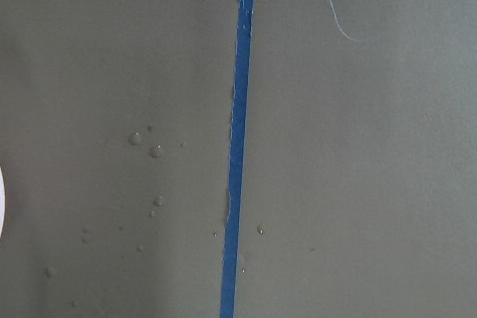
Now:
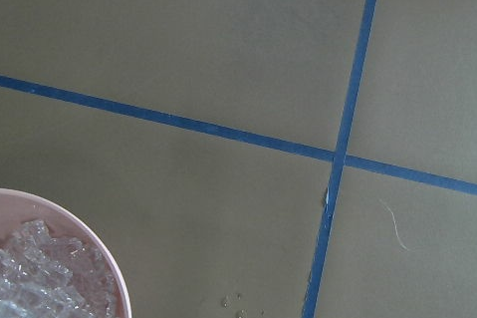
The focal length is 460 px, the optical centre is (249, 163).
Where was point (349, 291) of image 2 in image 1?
[284, 102]
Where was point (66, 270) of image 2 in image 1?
out of view
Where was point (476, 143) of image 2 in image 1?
out of view
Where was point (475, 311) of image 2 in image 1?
[443, 102]
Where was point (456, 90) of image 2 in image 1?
out of view
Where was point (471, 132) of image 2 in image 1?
out of view
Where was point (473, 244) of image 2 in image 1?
[436, 20]
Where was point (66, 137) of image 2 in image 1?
out of view
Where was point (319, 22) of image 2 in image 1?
out of view
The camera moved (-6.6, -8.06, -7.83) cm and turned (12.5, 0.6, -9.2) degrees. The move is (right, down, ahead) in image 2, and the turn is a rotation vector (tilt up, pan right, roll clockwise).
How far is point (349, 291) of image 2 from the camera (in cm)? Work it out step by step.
In image 1: (284, 102)
Lens distortion: small
Corrected for the turn = (284, 102) rotated by (-12.5, -0.6, 9.2) degrees = (280, 208)
Shift in y = 208 - 291 = -83 px
Pixels from centre = 208 - 163 = 45 px
Depth = (focal length · move down - pixels from centre · move ahead) / shift = (460 · (-8.06) - 45 · (-7.83)) / (-83) = (-3707.6 - (-352.35)) / (-83) = -3355.25 / (-83) = 40.4 cm
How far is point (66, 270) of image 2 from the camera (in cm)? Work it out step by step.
In image 1: out of view, so can't triangulate
Depth ≈ 36.6 cm
